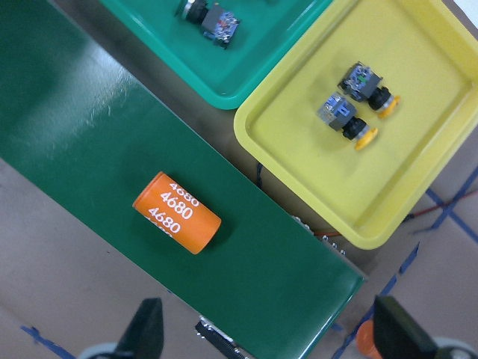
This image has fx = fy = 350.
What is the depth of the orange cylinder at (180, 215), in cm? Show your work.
Real span ≈ 8.4 cm
Edge pixels: (145, 187), (210, 240)
Span in pixels = √((210 − 145)² + (240 − 187)²) = 84 px
Distance from the camera = focal length × real span / span in pixels = 350 × 8.4 / 84 = 35.0 cm
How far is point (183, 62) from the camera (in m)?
0.438
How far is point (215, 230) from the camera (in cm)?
35.6
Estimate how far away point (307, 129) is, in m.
0.468
